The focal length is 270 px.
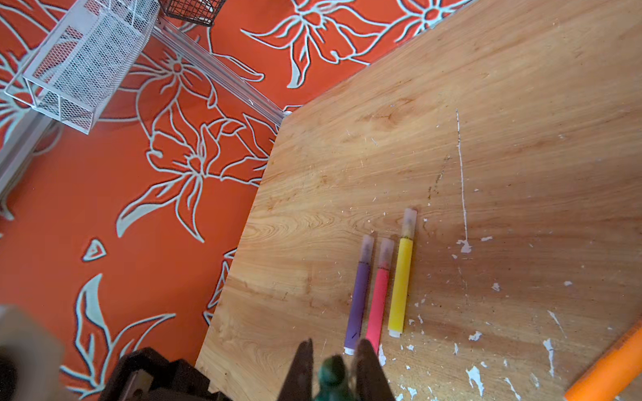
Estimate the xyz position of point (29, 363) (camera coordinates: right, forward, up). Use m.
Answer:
(-0.087, 0.087, -0.046)

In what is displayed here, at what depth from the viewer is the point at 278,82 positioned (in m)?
0.736

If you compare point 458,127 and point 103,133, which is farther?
point 103,133

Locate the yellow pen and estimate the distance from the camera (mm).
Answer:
[402,283], 296 mm

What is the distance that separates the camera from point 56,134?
1.801 ft

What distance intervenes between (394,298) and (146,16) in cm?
66.6

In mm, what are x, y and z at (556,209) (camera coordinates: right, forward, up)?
(202, 223, -7)

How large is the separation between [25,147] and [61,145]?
2.03 inches

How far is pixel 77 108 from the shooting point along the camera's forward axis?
1.549 ft

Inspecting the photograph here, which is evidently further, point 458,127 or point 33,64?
point 33,64

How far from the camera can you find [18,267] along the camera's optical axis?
1.648ft

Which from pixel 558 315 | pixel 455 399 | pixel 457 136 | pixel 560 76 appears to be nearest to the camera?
pixel 558 315

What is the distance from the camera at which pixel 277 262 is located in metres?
0.527

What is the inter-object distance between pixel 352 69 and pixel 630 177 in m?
0.528

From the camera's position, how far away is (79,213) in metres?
0.558

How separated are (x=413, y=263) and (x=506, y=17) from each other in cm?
32.4

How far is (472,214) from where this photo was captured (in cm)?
27.5

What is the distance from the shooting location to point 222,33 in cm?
65.0
